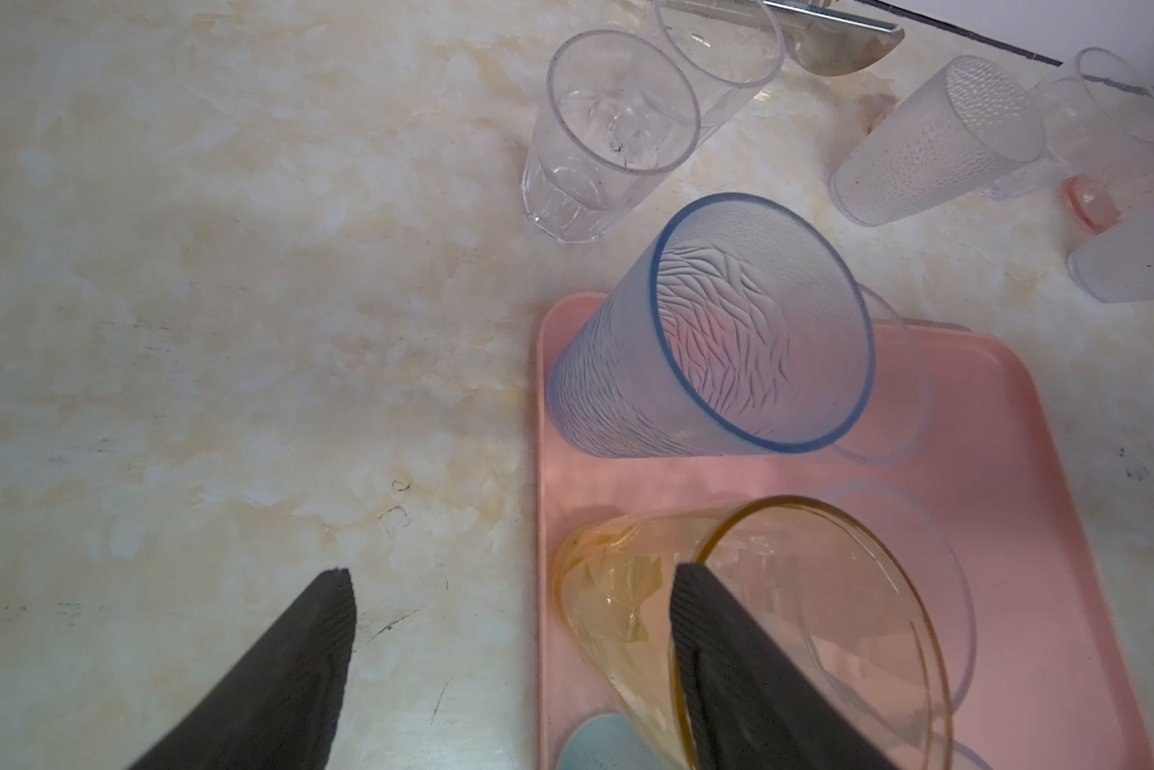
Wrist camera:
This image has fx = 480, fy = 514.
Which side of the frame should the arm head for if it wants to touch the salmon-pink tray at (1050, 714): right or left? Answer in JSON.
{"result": "right"}
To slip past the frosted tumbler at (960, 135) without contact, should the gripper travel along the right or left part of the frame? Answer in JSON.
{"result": "left"}
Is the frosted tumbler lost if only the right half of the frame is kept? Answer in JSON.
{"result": "no"}
